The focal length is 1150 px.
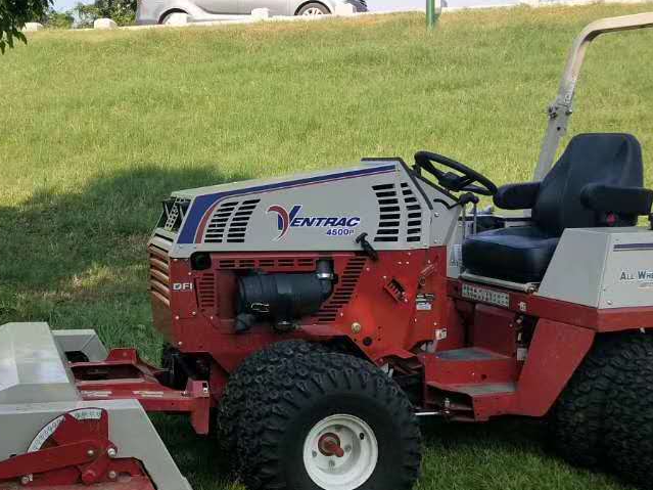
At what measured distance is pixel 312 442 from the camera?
15.2 feet

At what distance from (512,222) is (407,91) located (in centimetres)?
1169

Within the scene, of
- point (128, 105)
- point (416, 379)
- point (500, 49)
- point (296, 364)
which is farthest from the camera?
point (500, 49)

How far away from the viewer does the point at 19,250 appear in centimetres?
1134

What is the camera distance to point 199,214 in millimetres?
5093

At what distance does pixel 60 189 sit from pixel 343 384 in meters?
9.38

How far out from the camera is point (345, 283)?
17.6 ft

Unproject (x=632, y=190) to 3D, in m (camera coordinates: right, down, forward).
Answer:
(1.38, -0.25, 5.40)

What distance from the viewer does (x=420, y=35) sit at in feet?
71.7

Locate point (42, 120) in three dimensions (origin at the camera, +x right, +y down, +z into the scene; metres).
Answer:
(-4.16, -1.83, 16.51)

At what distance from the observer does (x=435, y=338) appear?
18.7 ft

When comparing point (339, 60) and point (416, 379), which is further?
point (339, 60)

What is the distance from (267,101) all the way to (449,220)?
38.3 ft

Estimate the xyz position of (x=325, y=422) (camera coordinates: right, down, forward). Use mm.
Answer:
(-8, 705, 4635)

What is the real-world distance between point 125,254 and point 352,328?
20.5 feet

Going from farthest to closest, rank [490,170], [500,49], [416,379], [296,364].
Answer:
[500,49], [490,170], [416,379], [296,364]

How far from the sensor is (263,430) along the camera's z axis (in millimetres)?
4517

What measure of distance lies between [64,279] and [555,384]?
604 centimetres

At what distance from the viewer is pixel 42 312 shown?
8.98 meters

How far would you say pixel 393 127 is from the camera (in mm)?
15584

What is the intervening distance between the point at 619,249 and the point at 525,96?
39.3 feet

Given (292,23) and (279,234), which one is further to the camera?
(292,23)

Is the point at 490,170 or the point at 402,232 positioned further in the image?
the point at 490,170
